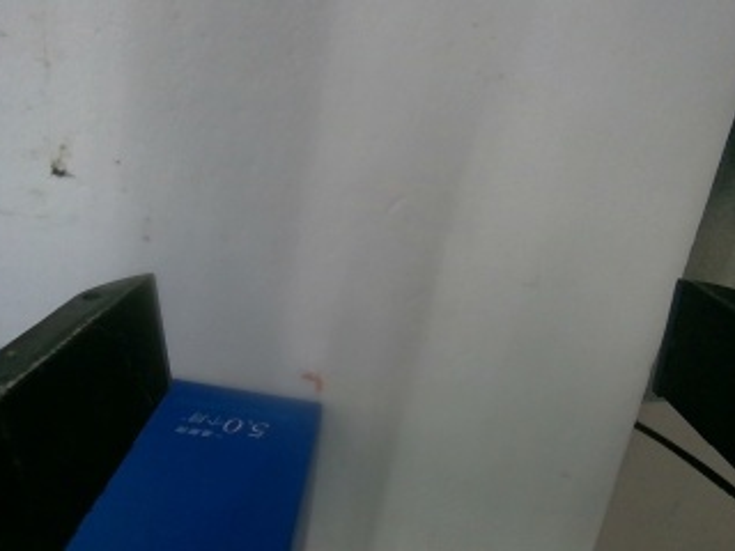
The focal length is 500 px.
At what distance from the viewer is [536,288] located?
207 mm

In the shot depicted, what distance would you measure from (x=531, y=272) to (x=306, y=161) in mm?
101

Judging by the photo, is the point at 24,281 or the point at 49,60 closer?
the point at 49,60

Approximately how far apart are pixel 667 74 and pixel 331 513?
23.5 centimetres

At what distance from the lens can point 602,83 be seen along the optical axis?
0.184 meters

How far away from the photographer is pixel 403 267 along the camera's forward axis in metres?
0.206

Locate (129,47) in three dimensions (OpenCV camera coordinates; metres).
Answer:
(-0.089, -0.086, 0.185)

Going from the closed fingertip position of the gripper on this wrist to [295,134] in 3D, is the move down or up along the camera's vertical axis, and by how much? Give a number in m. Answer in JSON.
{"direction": "up", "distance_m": 0.062}

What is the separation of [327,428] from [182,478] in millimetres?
77

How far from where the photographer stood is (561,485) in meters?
0.233

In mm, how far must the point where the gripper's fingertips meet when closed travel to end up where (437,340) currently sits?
105

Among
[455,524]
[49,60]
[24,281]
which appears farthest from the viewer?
[455,524]

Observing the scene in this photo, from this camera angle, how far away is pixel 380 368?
219mm

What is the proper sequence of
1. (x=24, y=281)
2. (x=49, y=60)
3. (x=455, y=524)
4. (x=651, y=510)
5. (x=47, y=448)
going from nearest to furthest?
(x=47, y=448)
(x=49, y=60)
(x=24, y=281)
(x=455, y=524)
(x=651, y=510)

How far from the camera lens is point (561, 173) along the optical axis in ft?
0.635

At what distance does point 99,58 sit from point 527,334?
202mm

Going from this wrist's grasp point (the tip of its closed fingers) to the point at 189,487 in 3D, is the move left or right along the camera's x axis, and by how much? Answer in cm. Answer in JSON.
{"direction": "left", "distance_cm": 6.6}

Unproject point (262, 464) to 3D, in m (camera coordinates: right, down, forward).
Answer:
(-0.037, 0.068, 0.177)

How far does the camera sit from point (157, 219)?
0.667 ft

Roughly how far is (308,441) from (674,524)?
1.207 meters

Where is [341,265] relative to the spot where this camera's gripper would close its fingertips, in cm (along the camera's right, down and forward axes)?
(-1.9, -1.2, 9.3)

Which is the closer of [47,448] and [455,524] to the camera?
[47,448]

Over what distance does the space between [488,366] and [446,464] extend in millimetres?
53

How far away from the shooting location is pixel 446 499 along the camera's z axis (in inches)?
9.33

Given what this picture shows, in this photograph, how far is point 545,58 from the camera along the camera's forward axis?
0.182 m

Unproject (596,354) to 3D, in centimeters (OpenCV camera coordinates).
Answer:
(9.8, 3.4, 21.4)
